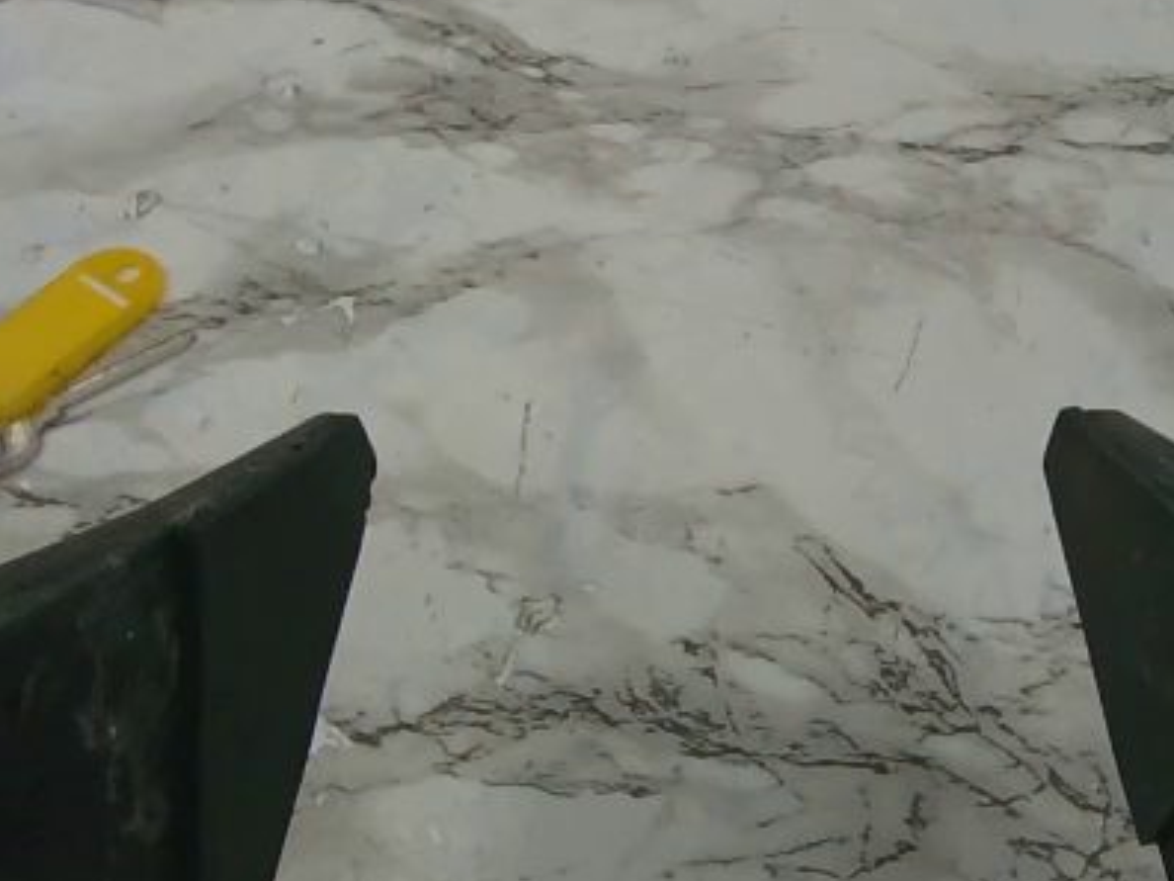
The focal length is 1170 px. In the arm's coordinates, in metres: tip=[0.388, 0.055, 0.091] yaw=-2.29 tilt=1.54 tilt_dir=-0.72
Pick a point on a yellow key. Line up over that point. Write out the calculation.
Yellow key: at (51, 336)
Spot straight below the gripper: (701, 657)
Error right in the picture: about -0.135 m
Error up in the picture: about 0.064 m
Picture right, in the arm's axes = (cos(yaw), sin(yaw)) = (cos(-2.29), sin(-2.29)) = (-0.659, -0.752)
Picture up, in the arm's axes = (-sin(yaw), cos(yaw)) = (0.752, -0.659)
Move = error right * picture right + error up * picture up = -0.135 * (-0.659, -0.752) + 0.064 * (0.752, -0.659) = (0.137, 0.059) m
New position = tip + move = (0.388, 0.055) + (0.137, 0.059) = (0.525, 0.114) m
Length of the move = sqrt(0.137^2 + 0.059^2) = 0.149 m
Lined up before the move (within 0.02 m)? 0.149 >= 0.02, so no
